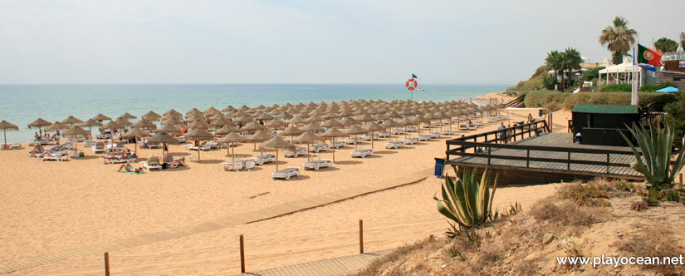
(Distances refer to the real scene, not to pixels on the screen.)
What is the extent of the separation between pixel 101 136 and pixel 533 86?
59091mm

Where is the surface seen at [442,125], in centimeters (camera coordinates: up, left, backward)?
(101, -780, -3556)

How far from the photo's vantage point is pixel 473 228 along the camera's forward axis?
20.3 ft

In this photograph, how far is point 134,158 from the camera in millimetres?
21364

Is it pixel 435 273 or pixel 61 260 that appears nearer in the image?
pixel 435 273

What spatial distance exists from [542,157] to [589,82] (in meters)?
41.1

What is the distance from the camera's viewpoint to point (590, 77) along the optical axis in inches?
2048

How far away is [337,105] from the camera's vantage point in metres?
39.2

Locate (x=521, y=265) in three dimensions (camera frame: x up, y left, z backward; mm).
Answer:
(-1386, -1949, -4948)

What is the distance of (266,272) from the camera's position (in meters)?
7.07

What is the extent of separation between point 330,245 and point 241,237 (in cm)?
195

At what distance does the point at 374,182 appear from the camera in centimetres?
1489

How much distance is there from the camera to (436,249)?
603 centimetres

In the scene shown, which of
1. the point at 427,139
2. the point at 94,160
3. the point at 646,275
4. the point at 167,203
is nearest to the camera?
the point at 646,275

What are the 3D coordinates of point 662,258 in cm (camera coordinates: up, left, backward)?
(-112, -295, -421)

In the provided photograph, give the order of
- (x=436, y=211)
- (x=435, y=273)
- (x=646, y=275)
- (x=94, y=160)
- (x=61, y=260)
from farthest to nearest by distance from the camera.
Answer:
(x=94, y=160) > (x=436, y=211) > (x=61, y=260) > (x=435, y=273) > (x=646, y=275)

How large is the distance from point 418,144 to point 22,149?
2278 centimetres

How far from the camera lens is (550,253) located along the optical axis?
4980mm

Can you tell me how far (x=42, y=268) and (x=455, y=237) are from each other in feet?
23.7

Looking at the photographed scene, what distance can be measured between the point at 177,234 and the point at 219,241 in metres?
1.24

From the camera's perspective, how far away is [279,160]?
20.5 m

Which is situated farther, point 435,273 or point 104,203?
point 104,203

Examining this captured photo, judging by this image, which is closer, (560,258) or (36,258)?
(560,258)
